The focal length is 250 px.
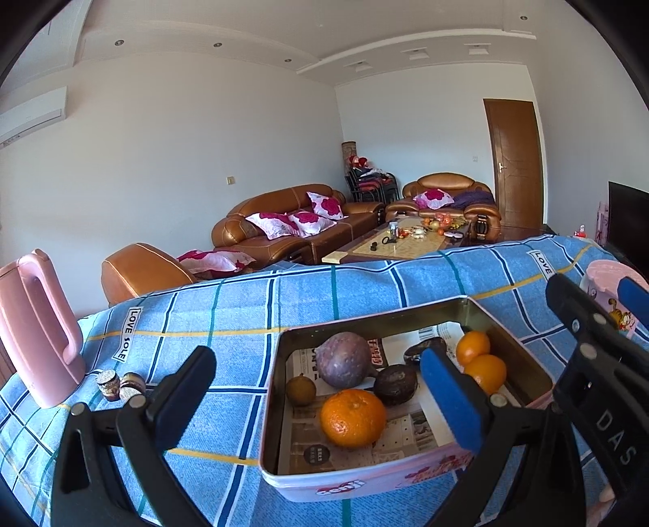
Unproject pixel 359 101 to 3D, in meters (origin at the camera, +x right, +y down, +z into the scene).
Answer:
(0.751, -3.160, 3.614)

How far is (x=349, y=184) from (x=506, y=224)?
2.74 meters

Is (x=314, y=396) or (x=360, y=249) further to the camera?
(x=360, y=249)

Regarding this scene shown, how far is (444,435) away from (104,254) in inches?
94.35

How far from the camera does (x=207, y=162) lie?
2229mm

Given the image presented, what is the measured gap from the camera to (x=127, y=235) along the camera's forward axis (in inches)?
66.76

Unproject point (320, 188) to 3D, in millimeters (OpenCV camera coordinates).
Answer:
(39, -1233, 3287)

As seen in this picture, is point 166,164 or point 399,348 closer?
point 399,348

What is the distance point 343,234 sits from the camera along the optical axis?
2.50 m

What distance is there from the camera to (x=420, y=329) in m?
0.25

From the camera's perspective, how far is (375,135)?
3737 mm

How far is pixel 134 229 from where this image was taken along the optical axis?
174.2cm

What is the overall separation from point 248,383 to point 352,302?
0.15 metres

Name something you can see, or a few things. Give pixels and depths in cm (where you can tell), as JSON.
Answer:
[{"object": "pink kettle", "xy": [37, 328]}, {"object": "blue checked cloth", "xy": [243, 308], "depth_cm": 29.8}]

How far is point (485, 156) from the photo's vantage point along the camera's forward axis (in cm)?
288.4

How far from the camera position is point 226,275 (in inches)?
51.87

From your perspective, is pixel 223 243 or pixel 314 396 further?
pixel 223 243

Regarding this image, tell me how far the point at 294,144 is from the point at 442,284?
3495mm
